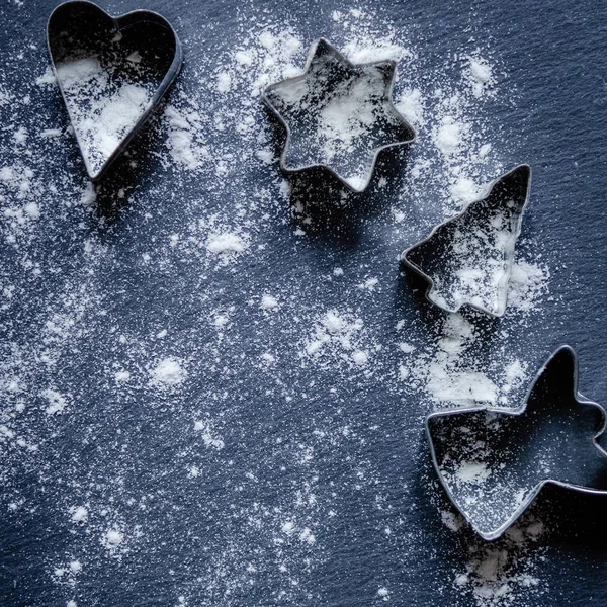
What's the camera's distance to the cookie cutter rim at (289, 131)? roughly 34.5 centimetres
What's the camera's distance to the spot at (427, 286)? roughly 35.0 centimetres
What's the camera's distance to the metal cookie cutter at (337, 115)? roughly 35.0 centimetres
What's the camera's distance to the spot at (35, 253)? roughly 34.9 centimetres
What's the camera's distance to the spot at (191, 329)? roughly 35.0 centimetres
